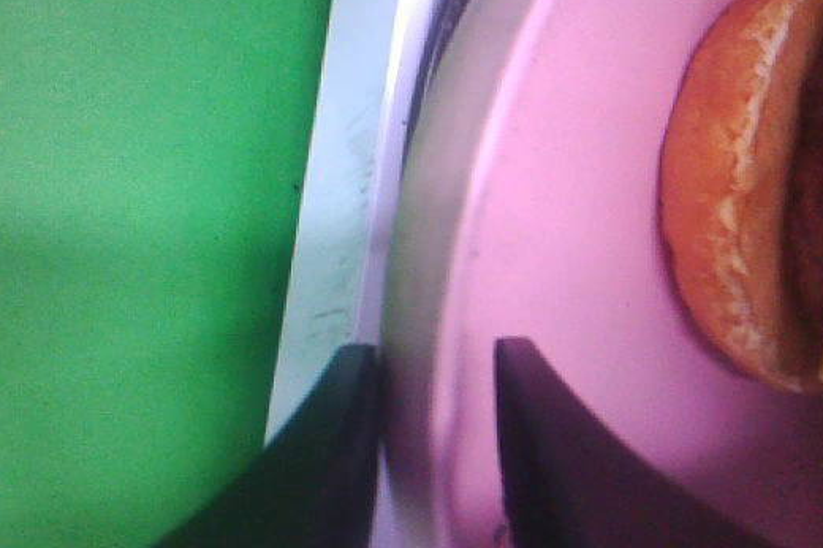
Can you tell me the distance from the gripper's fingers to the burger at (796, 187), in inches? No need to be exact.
4 inches
